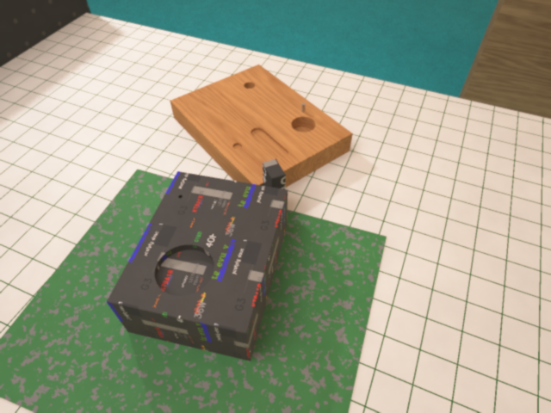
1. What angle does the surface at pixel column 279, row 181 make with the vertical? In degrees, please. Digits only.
0
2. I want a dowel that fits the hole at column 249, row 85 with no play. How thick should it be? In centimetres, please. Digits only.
1.7
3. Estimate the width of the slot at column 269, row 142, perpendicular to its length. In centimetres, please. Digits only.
1.8
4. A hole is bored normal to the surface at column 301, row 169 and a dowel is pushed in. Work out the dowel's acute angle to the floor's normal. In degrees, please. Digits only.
90
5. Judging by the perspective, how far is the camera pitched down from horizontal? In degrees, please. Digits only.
50
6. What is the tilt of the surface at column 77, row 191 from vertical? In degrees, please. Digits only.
90
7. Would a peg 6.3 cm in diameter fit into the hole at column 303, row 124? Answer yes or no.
No
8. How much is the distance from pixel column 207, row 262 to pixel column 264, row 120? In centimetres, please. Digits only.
24.5
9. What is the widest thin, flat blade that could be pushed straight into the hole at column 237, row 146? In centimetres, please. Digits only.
1.2
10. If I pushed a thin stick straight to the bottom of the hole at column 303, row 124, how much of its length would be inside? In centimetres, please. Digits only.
1.8
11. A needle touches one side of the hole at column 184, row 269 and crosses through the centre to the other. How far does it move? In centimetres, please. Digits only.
5.3
